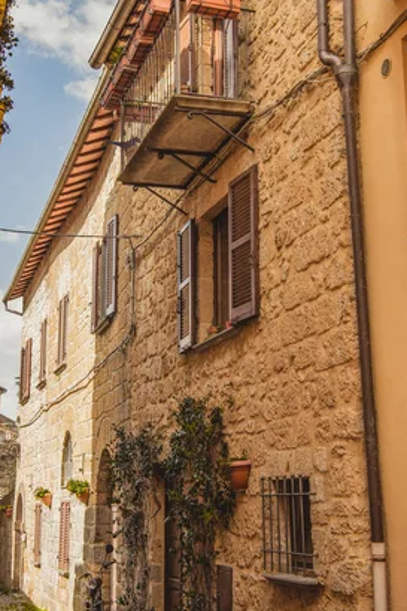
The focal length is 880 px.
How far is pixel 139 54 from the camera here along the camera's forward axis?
9.35m

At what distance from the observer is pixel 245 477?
286 inches

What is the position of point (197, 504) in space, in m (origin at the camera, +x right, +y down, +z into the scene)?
(-0.06, 1.84, 8.10)

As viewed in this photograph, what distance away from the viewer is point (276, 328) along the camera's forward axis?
22.8 feet

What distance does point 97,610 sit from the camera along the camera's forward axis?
10220 millimetres

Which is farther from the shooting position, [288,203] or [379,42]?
[288,203]

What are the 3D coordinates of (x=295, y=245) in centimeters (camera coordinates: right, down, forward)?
(71, -46, 673)

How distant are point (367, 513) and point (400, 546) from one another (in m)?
0.36

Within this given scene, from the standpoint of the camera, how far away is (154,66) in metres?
9.24

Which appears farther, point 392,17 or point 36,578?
point 36,578

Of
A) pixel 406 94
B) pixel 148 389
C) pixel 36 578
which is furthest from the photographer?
pixel 36 578

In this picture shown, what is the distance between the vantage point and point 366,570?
547 cm

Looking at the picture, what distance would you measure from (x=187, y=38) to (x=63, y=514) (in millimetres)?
9231

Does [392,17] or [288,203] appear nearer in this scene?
[392,17]

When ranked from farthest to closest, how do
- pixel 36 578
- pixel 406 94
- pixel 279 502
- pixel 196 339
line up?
1. pixel 36 578
2. pixel 196 339
3. pixel 279 502
4. pixel 406 94

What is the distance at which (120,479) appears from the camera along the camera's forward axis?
34.8 feet

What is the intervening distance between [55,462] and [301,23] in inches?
450

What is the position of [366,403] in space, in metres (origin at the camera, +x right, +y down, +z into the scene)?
(1.03, 0.62, 5.61)

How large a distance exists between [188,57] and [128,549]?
5.74 m

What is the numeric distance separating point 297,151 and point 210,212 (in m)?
2.12

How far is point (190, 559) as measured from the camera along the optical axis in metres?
8.34

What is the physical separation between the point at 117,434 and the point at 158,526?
1472 mm

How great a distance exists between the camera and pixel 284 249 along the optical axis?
6.94m
